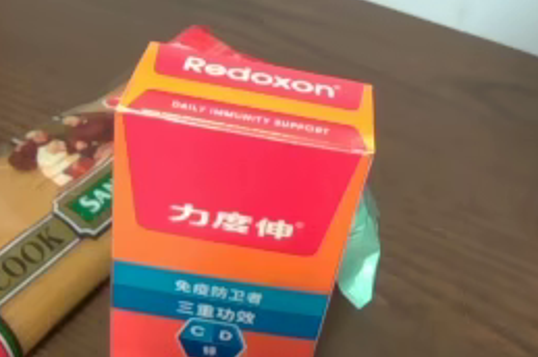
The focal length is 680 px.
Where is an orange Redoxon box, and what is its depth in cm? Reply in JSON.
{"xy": [244, 146], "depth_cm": 17.7}
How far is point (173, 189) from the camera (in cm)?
18.6
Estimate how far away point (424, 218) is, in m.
0.392
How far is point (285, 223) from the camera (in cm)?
19.3
